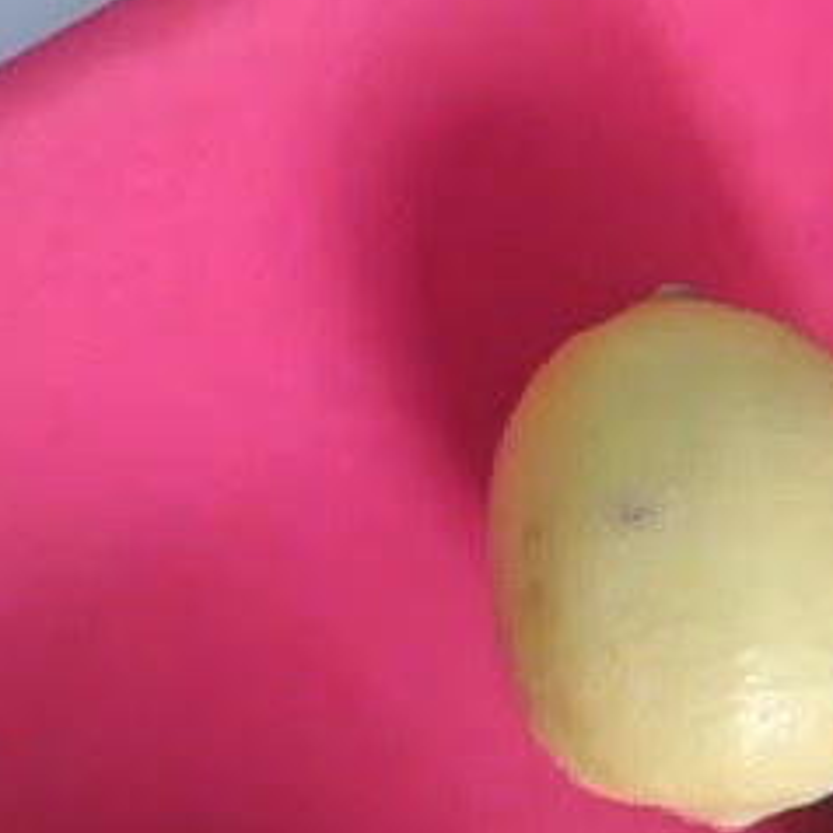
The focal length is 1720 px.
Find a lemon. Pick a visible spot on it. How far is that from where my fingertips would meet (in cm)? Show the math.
Where the fingertips would meet: pixel (396, 669), depth ≈ 12.0 cm
Lemon: pixel (705, 488), depth ≈ 20.7 cm
Ahead = object depth - fingertip depth = 20.7 - 12.0 = 8.7 cm
Right of the fingertips ≈ 3.8 cm
Down from the fingertips ≈ 0.3 cm
Total distance = sqrt(ahead^2 + right^2 + down^2) = sqrt(8.7^2 + 3.8^2 + 0.3^2) = 9.5 cm
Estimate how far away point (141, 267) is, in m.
0.259
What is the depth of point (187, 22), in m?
0.262
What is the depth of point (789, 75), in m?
0.258
